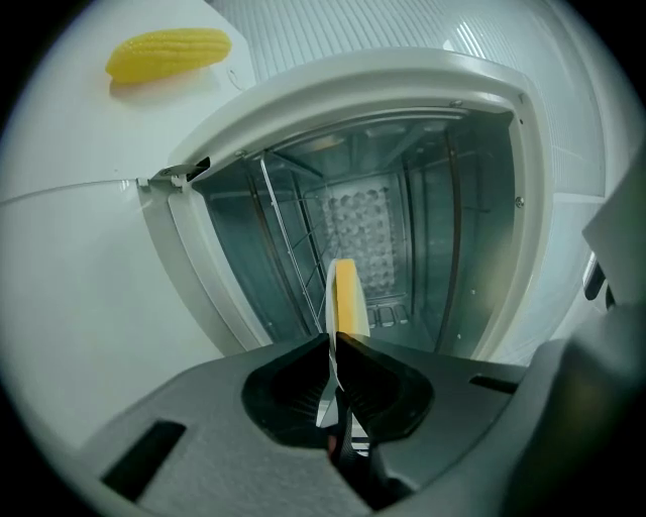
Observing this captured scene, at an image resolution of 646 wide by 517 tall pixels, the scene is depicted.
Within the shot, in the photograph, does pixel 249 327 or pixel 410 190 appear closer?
pixel 249 327

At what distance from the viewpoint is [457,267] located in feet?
0.445

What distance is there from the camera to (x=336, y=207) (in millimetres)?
302

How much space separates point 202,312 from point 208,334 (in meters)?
0.019

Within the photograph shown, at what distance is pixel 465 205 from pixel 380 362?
0.148 metres

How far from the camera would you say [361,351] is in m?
0.073

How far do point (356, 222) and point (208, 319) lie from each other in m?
0.294

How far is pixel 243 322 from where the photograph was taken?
0.364ft

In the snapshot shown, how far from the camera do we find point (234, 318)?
10.9cm

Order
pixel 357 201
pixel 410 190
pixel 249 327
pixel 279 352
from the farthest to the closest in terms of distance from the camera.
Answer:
1. pixel 357 201
2. pixel 410 190
3. pixel 249 327
4. pixel 279 352

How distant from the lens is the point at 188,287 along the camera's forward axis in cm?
9.1

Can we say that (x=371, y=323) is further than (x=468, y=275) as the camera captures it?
Yes

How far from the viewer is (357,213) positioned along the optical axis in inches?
12.01

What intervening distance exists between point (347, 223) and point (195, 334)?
0.301 metres

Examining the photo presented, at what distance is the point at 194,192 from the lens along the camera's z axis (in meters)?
0.079

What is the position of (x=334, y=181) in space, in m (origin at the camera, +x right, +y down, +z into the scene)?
(0.014, -0.148, 0.271)

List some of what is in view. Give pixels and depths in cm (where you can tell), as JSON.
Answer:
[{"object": "cream microwave oven", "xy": [404, 201], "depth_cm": 26.4}, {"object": "yellow corn cob", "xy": [169, 53]}, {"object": "white plate", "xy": [330, 292]}]

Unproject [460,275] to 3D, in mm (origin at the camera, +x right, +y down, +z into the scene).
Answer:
(144, 17, 133)
